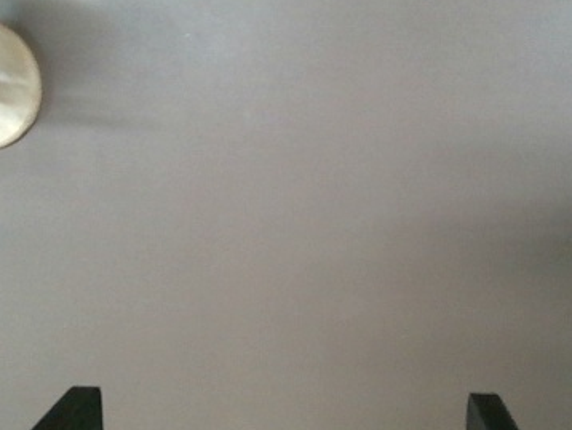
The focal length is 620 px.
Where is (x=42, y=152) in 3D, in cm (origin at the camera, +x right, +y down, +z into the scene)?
(-24.6, -6.4, 64.1)

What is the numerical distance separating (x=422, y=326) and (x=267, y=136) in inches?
10.07

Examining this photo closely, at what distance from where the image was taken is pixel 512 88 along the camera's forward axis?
584 mm

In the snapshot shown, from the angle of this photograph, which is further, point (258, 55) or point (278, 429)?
point (278, 429)

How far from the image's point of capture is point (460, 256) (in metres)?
0.627

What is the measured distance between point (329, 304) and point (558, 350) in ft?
0.811

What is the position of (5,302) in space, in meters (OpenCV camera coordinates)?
(-0.299, 0.094, 0.683)

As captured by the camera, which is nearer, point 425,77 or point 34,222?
point 425,77

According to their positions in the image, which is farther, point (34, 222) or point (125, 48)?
point (34, 222)

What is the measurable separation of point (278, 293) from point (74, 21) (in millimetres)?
338

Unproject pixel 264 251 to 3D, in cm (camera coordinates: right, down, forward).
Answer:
(-2.1, 3.8, 64.5)

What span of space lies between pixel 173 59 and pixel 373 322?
1.099 ft

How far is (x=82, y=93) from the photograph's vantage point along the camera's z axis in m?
0.623

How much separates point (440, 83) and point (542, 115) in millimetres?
106

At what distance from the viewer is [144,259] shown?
25.90 inches

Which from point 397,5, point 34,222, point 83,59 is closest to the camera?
point 397,5

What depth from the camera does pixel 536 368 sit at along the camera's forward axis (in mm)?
648

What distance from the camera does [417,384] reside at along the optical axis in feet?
2.178

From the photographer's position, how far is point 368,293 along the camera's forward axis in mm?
645

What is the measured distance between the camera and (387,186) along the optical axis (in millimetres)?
617

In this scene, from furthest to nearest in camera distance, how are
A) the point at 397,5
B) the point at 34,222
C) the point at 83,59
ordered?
1. the point at 34,222
2. the point at 83,59
3. the point at 397,5

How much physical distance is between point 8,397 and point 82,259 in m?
0.187

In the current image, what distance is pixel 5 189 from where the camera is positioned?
65.4 centimetres
